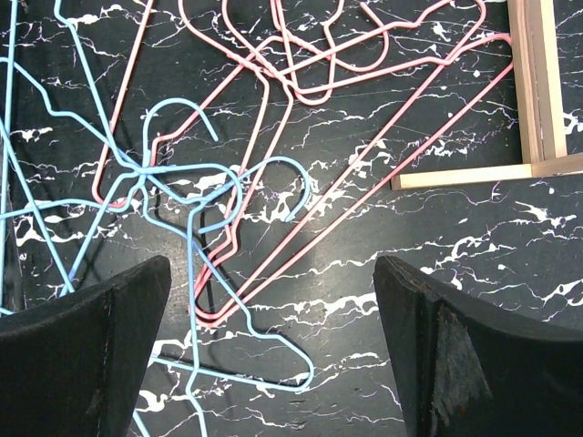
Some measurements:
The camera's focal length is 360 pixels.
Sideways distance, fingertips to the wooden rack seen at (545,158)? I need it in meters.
Right by 0.237 meters
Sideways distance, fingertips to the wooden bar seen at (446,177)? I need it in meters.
Right by 0.149 meters
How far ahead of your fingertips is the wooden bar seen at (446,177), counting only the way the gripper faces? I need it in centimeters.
14.9 centimeters
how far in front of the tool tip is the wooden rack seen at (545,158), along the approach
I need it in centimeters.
15.9 centimeters
